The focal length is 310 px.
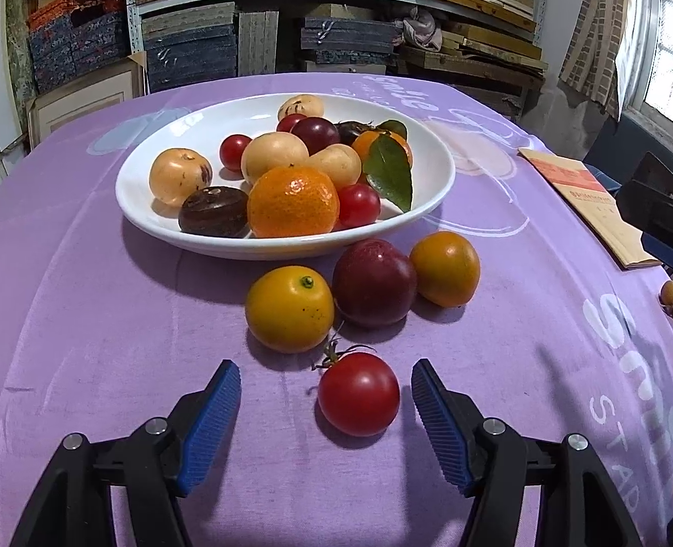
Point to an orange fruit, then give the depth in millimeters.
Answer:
(445, 268), 145 millimeters

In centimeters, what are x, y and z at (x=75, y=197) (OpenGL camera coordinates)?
(-26.2, 8.1, -22.5)

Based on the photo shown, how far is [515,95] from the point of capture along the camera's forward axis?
4.060ft

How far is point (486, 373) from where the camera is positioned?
136mm

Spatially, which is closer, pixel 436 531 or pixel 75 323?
pixel 436 531

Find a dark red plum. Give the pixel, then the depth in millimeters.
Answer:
(373,282), 130 millimeters

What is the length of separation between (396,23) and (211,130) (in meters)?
1.377

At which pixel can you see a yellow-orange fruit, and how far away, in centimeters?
(289, 309), 11.9 centimeters

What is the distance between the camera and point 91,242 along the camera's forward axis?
181 millimetres

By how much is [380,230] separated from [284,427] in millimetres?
97

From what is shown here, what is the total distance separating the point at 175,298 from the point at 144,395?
58 mm

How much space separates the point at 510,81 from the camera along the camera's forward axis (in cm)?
113.0

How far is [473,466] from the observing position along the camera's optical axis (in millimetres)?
61

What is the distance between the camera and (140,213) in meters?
0.153

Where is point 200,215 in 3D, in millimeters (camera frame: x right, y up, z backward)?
(-73, 31, -153)

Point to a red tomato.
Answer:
(359, 393)

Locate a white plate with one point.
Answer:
[143,207]

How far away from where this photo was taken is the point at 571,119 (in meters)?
1.101

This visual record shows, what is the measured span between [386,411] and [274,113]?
1.002 ft

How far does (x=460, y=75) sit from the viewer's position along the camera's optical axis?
3.705ft

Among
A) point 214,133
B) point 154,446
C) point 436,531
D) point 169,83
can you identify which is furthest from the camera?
point 169,83

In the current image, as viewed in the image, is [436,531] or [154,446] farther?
[436,531]
